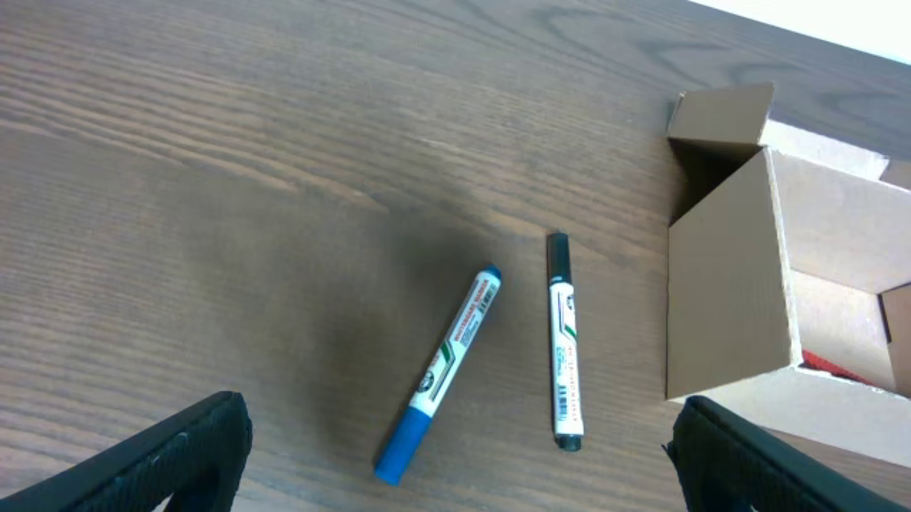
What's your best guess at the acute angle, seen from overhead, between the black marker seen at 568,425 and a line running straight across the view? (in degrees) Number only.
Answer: 87
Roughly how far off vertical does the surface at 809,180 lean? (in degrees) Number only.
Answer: 4
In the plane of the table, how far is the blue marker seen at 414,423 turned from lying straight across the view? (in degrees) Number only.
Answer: 63
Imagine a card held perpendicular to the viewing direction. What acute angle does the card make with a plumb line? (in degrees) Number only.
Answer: 62
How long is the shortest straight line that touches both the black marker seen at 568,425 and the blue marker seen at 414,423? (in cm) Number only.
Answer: 3.4
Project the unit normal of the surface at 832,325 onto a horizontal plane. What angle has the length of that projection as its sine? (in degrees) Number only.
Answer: 0
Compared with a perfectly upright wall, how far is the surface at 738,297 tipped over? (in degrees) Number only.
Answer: 1
